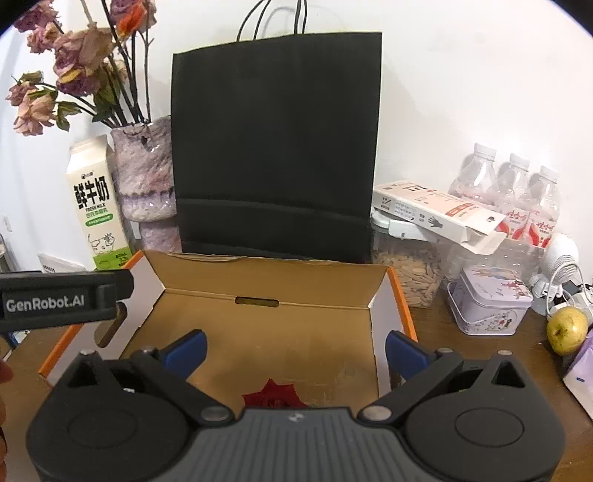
what is distance between the spot at x=268, y=178 and the spot at x=468, y=254
In cm, please.
A string stretched from the spot at x=268, y=178 to the spot at x=468, y=254 would measure 28.0 cm.
Tell me the distance between the camera and the spot at x=268, y=178. In cm, please.
The spot at x=268, y=178 lies at roughly 29.7 cm from the camera.
From the camera's point of view, which is nearer: the spot at x=270, y=403 or the spot at x=306, y=254?
From the camera's viewpoint, the closer of the spot at x=270, y=403 and the spot at x=306, y=254 is the spot at x=270, y=403.
Please tell me the depth of the spot at x=297, y=386 as seen from the camera. In cm, please.
The distance from the camera to the spot at x=297, y=386 comes out to 25.6 cm.
Verify: the spot at x=444, y=406 has smaller depth from the camera than the spot at x=477, y=218. (yes/no)
Yes.
